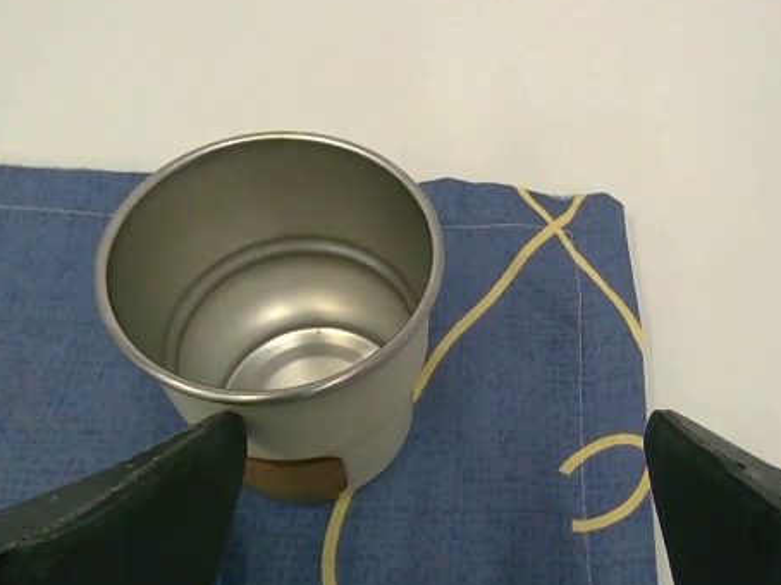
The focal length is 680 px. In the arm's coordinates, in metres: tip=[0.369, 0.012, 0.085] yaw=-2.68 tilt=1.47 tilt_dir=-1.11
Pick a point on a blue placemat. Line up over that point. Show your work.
Blue placemat: pixel (515, 575)
Where the gripper would land: (435, 529)
Error right in the image ≈ 0.025 m
Error up in the image ≈ -0.013 m
Image right, in the arm's axes = (cos(yaw), sin(yaw)) = (cos(-2.68), sin(-2.68)) = (-0.895, -0.445)
Image up, in the arm's axes = (-sin(yaw), cos(yaw)) = (0.445, -0.895)
Move = error right × image right + error up × image up = 0.025 × (-0.895, -0.445) + (-0.013) × (0.445, -0.895) = (-0.028, 0.001) m
New position = tip + move = (0.369, 0.012) + (-0.028, 0.001) = (0.341, 0.013) m
Distance to move = √((-0.028)² + 0.001²) = 0.028 m
Already lined up (within 0.02 m)? 0.028 ≥ 0.02, so no
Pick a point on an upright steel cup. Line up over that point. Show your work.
Upright steel cup: pixel (276, 289)
Where the gripper would land: (435, 529)
Error right in the image ≈ -0.048 m
Error up in the image ≈ 0.054 m
Image right, in the arm's axes = (cos(yaw), sin(yaw)) = (cos(-2.68), sin(-2.68)) = (-0.895, -0.445)
Image up, in the arm's axes = (-sin(yaw), cos(yaw)) = (0.445, -0.895)
Move = error right × image right + error up × image up = -0.048 × (-0.895, -0.445) + 0.054 × (0.445, -0.895) = (0.067, -0.027) m
New position = tip + move = (0.369, 0.012) + (0.067, -0.027) = (0.436, -0.015) m
Distance to move = √(0.067² + (-0.027)²) = 0.072 m
Already lined up (within 0.02 m)? 0.072 ≥ 0.02, so no
